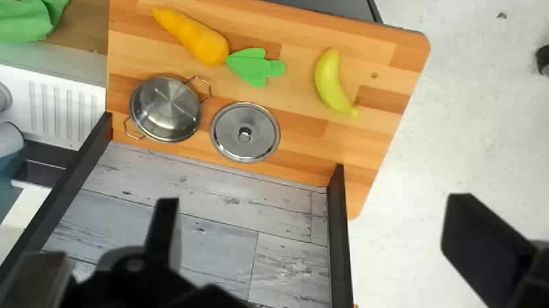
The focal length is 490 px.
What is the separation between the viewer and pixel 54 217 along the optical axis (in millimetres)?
531

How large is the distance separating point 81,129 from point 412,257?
113.8 cm

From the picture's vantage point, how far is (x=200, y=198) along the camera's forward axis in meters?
0.644

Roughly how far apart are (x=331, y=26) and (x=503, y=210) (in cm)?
103.3

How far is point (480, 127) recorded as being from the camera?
1.270 meters

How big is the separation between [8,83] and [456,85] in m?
0.981

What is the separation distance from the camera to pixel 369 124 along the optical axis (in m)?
0.659

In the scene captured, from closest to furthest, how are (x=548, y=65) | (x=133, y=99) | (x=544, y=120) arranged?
(x=133, y=99) → (x=548, y=65) → (x=544, y=120)

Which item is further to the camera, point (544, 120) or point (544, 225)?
point (544, 225)

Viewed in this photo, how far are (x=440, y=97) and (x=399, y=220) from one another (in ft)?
1.313

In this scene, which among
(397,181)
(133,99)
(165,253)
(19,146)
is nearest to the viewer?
(165,253)

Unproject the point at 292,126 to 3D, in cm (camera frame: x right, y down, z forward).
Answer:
(2.3, -3.8, 67.1)

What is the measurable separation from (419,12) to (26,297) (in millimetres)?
1157

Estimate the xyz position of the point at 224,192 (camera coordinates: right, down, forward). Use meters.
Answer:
(-0.068, 0.053, 0.662)

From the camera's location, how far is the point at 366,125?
66.1cm

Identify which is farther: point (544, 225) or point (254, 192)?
point (544, 225)

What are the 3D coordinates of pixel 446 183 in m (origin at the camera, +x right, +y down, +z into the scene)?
(0.466, 0.081, 1.373)

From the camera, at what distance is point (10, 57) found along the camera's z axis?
2.229ft

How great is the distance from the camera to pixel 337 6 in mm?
659

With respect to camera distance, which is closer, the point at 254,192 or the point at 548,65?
the point at 254,192

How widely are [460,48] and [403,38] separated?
640mm

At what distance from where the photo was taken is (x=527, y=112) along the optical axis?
1.241 metres

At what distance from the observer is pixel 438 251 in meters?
1.507
